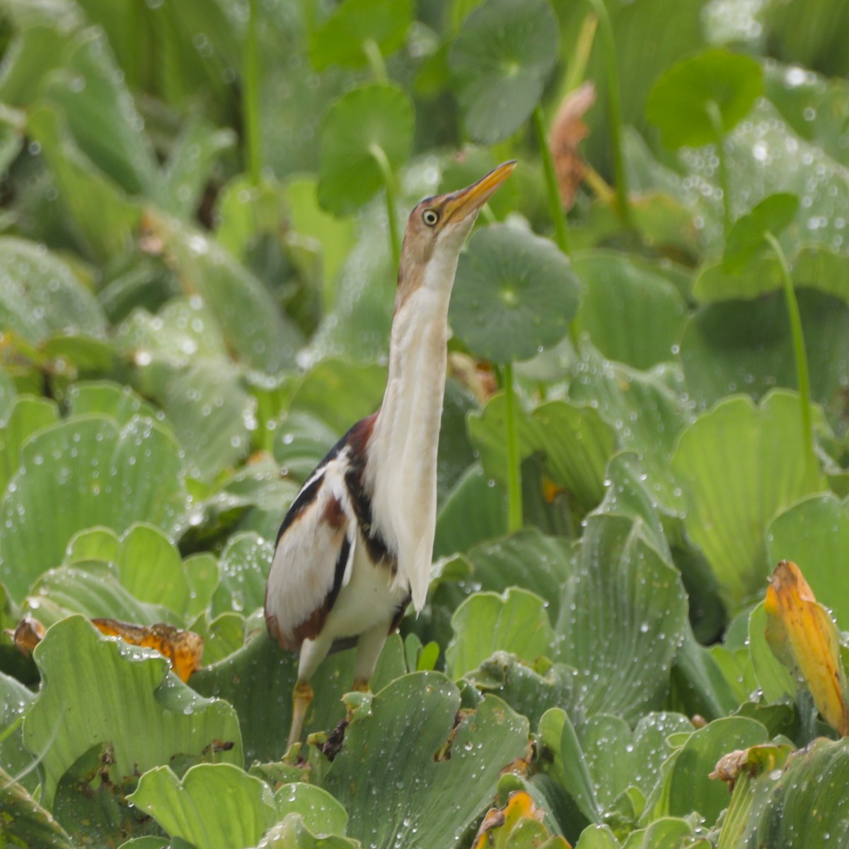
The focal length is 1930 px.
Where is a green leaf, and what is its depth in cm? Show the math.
Position in the image: (742, 484)
Edges: (729, 606), (771, 392)
Apparent span = √((771 − 729)² + (606 − 392)²) = 218 px
Physical span ≈ 12.2 cm
Depth = focal length × physical span / apparent span = 1930 × 12.2 / 218 = 108.0 cm
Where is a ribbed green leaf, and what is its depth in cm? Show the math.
Position in the image: (119, 706)
Edges: (42, 686), (241, 740)
Apparent span = √((241 − 42)² + (740 − 686)²) = 206 px
Physical span ≈ 9.4 cm
Depth = focal length × physical span / apparent span = 1930 × 9.4 / 206 = 88.1 cm
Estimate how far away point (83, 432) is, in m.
1.13
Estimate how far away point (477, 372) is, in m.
1.26
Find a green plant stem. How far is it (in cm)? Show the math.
Position in the image: (797, 349)
Edges: (770, 233), (814, 467)
Apparent span = √((814 − 770)² + (467 − 233)²) = 238 px
Physical span ≈ 13.1 cm
Depth = focal length × physical span / apparent span = 1930 × 13.1 / 238 = 106.2 cm
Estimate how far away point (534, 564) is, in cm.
105.3
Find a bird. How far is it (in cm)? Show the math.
Position in the image: (375, 474)
Edges: (290, 746), (502, 164)
Apparent span = √((502 − 290)² + (746 − 164)²) = 619 px
Physical span ≈ 27.8 cm
Depth = focal length × physical span / apparent span = 1930 × 27.8 / 619 = 86.7 cm
